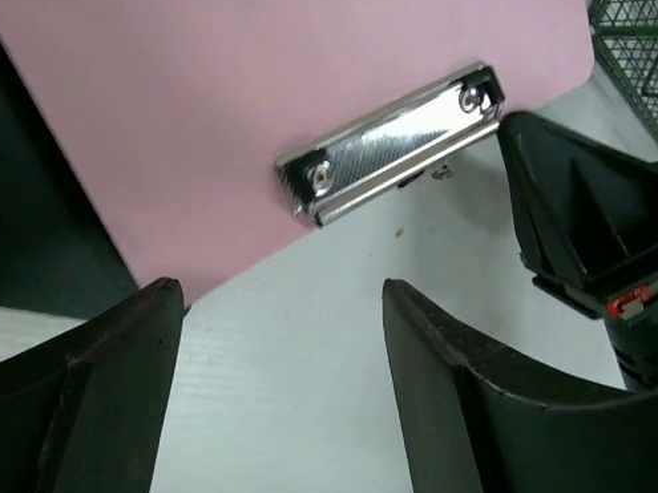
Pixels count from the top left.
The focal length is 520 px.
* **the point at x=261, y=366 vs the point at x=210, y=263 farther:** point at x=261, y=366
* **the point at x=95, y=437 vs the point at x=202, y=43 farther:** point at x=202, y=43
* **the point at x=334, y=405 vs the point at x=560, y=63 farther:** point at x=334, y=405
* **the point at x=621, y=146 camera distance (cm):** 39.2
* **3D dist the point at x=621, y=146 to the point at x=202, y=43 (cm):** 34.8
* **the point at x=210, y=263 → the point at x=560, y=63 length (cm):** 16.6
